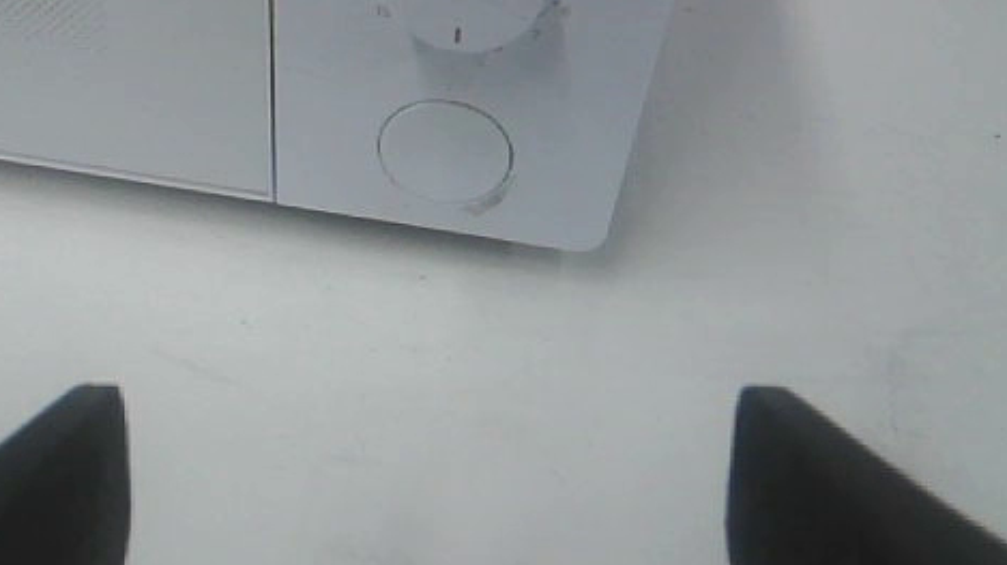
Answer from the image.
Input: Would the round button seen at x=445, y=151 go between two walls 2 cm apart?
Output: No
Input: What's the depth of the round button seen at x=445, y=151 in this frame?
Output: Roughly 27.9 cm
